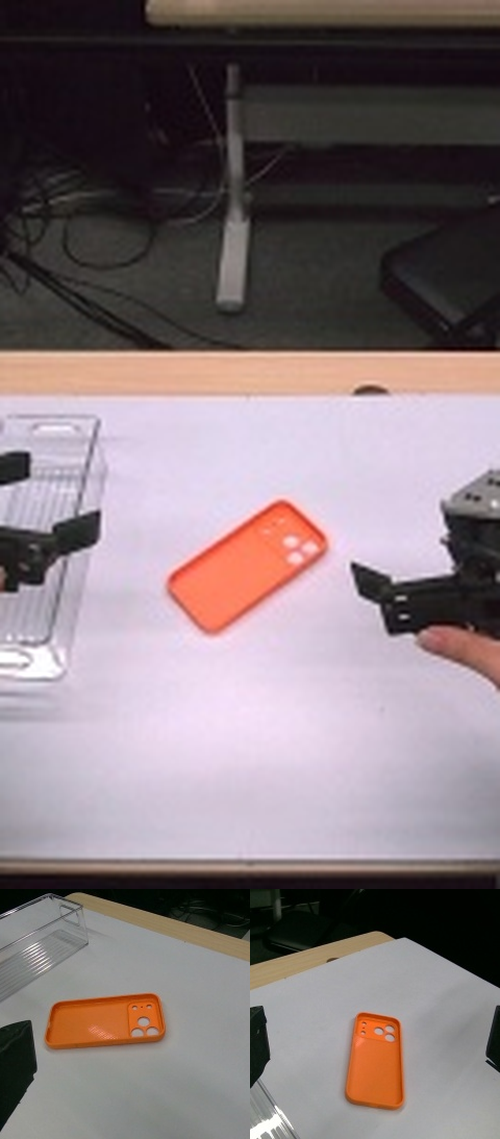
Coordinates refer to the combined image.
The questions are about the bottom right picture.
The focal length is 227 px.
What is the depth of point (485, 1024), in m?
0.43
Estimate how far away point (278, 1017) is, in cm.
35.4
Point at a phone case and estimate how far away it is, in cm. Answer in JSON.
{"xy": [375, 1060], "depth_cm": 32.8}
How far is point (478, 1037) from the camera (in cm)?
40.3
